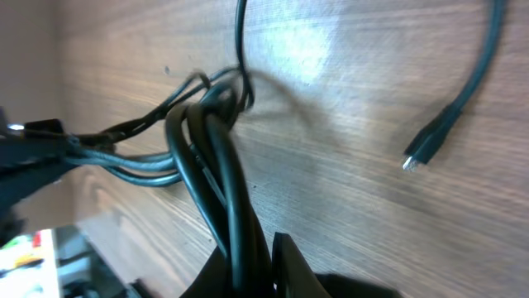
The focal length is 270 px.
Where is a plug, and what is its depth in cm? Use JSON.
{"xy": [428, 140], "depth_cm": 17.0}
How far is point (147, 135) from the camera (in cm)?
41.5
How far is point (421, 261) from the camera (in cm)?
18.5
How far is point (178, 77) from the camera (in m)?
0.341
